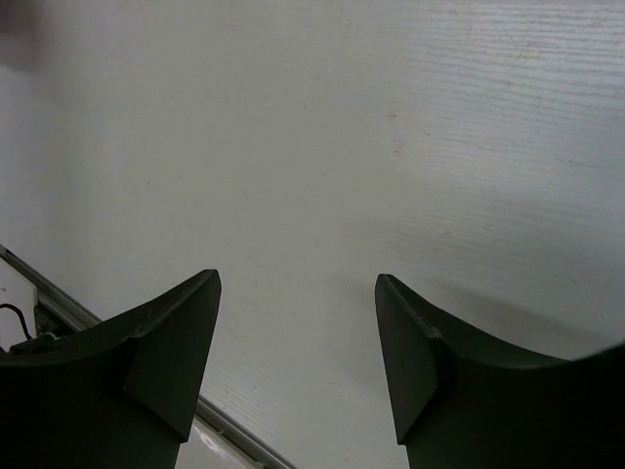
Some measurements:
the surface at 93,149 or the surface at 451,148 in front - the surface at 451,148
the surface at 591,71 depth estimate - 17.3 cm
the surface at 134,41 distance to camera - 36.1 cm
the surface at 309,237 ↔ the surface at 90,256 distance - 35.3 cm
